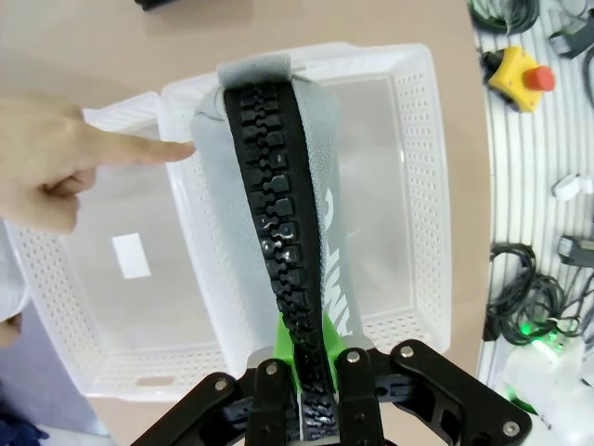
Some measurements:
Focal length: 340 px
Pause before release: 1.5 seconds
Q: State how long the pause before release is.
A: 1.5 seconds
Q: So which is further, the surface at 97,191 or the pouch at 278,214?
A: the surface at 97,191
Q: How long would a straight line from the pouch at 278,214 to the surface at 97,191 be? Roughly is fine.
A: 302 mm
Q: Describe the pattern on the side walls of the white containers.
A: rows of small holes
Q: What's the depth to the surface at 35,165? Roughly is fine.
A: 137 mm
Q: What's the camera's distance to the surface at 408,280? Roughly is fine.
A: 362 mm
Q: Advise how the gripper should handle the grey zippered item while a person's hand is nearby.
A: move slowly, keeping clear of the hand
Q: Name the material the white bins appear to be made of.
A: plastic
